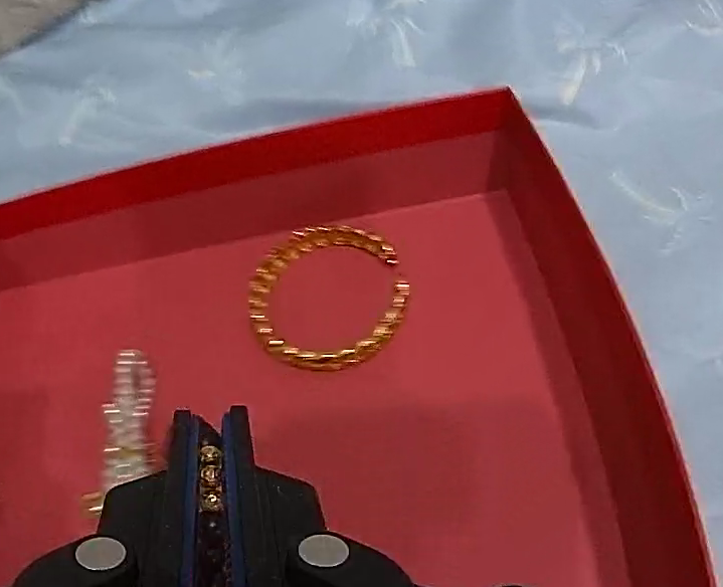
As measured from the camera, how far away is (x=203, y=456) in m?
0.104

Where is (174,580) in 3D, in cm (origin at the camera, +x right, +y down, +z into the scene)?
(-2.3, 3.9, 7.4)

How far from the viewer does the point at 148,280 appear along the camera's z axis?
0.240m

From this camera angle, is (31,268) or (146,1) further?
(146,1)

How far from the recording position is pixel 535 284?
0.215 metres

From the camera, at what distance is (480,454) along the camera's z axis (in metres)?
0.182

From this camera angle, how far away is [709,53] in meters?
0.246

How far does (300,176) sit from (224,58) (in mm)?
108

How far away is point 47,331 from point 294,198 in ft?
0.376

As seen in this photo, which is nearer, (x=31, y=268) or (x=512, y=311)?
(x=512, y=311)

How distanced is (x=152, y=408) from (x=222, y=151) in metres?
0.095

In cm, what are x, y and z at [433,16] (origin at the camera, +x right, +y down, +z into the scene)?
(4.0, -13.2, 28.0)

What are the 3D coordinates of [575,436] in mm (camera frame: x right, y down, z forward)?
(67, 43, 180)

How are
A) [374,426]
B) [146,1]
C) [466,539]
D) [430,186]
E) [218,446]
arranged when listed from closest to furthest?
[218,446] → [466,539] → [374,426] → [430,186] → [146,1]

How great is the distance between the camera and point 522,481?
175mm

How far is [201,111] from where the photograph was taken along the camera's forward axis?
28.8 centimetres

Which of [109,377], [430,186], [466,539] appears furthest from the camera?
[430,186]

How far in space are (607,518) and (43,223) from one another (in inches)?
9.01

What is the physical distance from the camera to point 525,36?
26.8cm

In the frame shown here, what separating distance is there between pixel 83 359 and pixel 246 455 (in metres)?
0.146

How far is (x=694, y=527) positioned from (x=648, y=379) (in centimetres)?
3.7

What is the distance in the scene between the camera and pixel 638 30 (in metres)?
0.257
